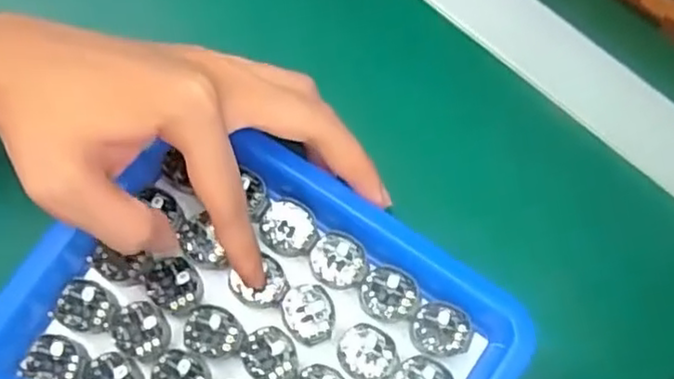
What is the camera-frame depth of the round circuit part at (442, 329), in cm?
31.5
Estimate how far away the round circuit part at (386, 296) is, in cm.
31.8
